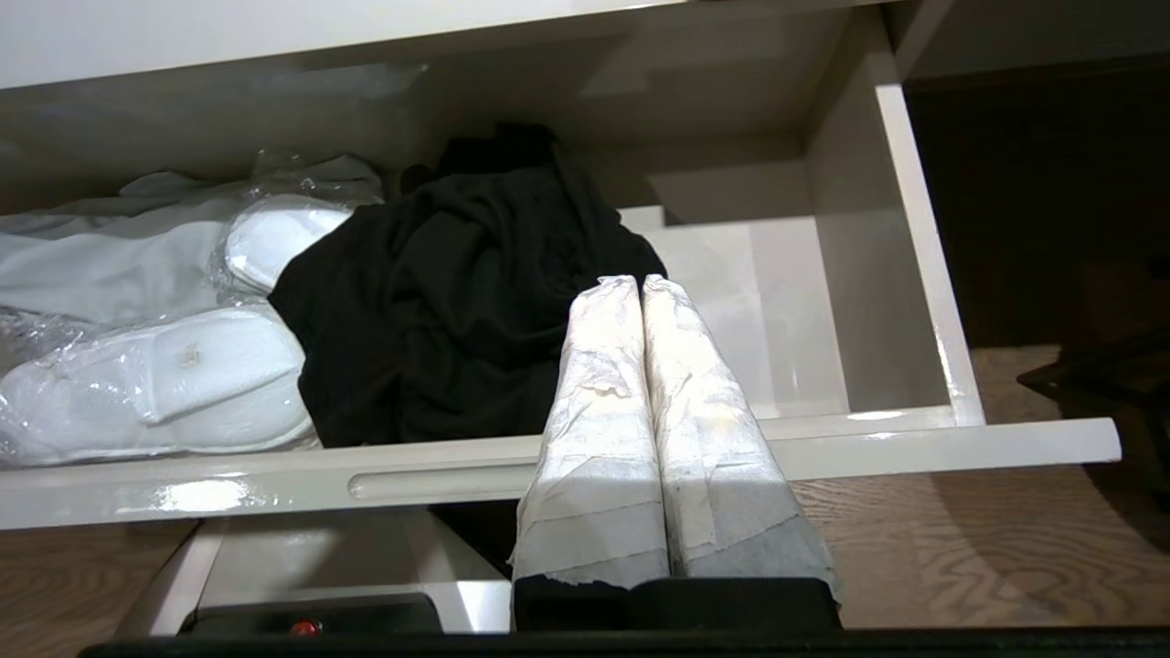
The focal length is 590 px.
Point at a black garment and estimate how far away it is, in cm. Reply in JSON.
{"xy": [439, 312], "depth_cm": 35.1}
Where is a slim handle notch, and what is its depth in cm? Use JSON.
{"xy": [430, 482], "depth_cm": 26.8}
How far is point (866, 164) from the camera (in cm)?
39.0
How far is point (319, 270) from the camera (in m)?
0.422
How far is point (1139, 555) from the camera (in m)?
0.792
